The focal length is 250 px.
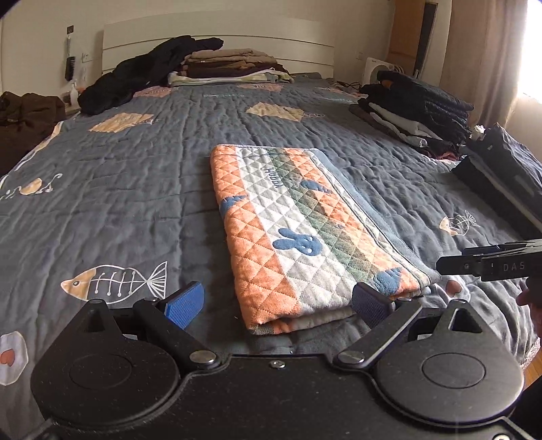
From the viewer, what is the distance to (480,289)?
267 millimetres

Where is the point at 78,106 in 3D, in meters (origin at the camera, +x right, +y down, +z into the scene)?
(-1.318, -0.771, 1.145)

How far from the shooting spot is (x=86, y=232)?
278 mm

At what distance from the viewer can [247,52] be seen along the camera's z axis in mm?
1188

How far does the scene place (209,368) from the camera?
5.8 cm

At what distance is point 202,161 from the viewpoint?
1.500ft

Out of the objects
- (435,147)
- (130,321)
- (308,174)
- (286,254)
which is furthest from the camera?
(435,147)

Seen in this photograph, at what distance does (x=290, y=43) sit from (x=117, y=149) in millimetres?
1563

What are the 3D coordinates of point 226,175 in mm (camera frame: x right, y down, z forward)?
(-81, -75, 389)

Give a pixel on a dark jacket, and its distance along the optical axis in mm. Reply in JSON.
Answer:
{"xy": [142, 71], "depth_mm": 1016}

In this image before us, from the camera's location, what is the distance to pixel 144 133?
56.4cm

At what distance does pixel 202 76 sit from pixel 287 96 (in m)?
0.503

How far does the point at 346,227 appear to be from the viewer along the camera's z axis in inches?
12.95

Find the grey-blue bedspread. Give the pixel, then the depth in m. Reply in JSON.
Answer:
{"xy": [118, 189], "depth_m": 0.362}

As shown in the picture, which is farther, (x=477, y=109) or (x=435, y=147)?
(x=477, y=109)

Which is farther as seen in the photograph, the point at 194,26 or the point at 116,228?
the point at 194,26

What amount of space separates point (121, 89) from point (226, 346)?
1276 mm

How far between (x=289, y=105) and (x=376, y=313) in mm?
932

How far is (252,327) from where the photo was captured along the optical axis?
0.192m

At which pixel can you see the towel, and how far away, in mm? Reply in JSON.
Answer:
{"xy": [298, 230], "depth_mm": 301}
